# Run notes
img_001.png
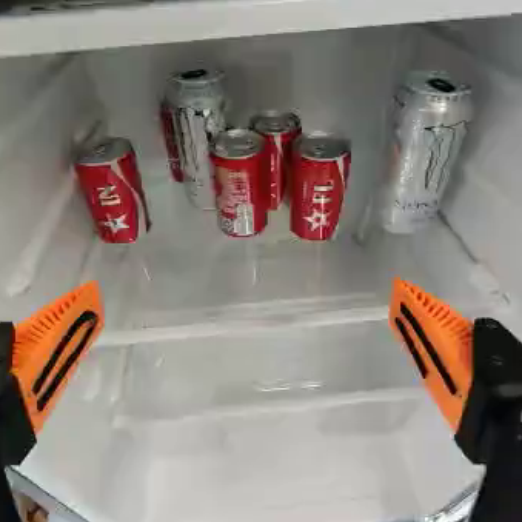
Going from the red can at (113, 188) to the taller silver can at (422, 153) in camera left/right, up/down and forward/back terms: 28.4 cm right, 3.0 cm up and 2.9 cm back.
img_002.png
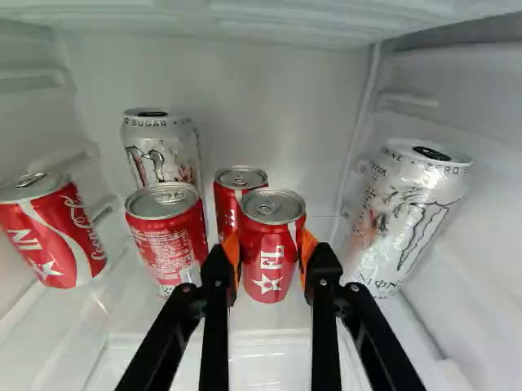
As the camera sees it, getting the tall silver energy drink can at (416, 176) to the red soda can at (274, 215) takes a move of 9.1 cm left, 2.5 cm down and 1.0 cm forward.
